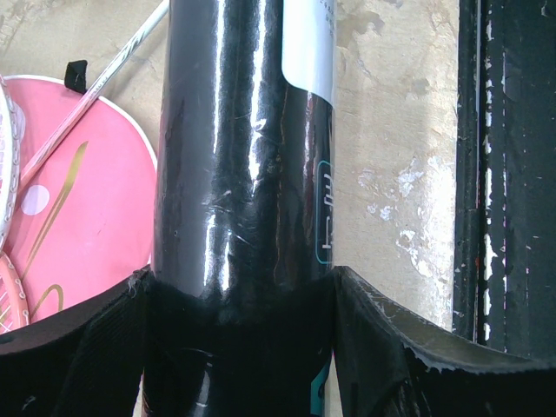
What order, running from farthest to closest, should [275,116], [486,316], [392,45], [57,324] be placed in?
[392,45]
[486,316]
[275,116]
[57,324]

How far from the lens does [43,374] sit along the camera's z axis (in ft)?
0.228

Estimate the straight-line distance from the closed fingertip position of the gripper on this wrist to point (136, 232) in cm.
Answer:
9.8

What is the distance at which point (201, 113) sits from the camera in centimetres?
11.3

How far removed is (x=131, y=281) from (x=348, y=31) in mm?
233

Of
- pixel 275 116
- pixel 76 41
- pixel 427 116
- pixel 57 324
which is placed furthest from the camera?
pixel 76 41

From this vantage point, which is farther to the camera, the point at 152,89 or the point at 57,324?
the point at 152,89

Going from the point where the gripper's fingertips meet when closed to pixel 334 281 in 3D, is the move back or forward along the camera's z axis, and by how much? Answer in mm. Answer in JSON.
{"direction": "back", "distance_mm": 19}

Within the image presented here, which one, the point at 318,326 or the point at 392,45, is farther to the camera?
the point at 392,45

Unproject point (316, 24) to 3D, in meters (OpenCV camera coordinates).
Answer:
(0.013, -0.061, 0.124)

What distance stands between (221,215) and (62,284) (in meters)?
0.161

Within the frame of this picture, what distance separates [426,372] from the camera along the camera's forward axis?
0.224 ft

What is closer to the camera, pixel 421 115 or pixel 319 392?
pixel 319 392

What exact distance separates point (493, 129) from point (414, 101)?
5.0 centimetres

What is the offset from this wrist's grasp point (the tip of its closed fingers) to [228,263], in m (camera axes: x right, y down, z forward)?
(-0.004, -0.011, -0.042)

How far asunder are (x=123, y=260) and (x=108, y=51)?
0.593 feet

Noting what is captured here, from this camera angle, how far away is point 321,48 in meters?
0.125

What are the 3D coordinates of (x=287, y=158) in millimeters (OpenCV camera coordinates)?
(3, -15, 112)

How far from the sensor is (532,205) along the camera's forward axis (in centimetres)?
20.8

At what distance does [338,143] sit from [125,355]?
0.582 ft

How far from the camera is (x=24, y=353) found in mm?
66

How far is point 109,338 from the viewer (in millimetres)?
98

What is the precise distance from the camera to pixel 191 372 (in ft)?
0.342

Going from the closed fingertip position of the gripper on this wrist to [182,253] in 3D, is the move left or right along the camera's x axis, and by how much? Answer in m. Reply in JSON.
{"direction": "left", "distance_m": 0.018}

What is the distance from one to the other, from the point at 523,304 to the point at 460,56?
16.2 centimetres

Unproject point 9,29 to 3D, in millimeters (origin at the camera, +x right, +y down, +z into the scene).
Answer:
(-233, -155, 317)

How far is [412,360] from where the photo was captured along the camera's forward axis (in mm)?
75
